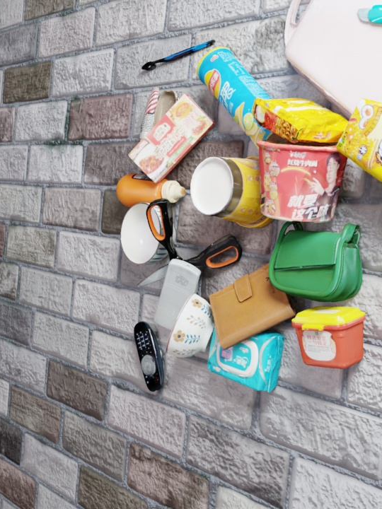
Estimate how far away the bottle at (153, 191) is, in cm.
123.0
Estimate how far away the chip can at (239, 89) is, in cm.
106.2
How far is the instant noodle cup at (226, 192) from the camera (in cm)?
104.6
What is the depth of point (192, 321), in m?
1.088
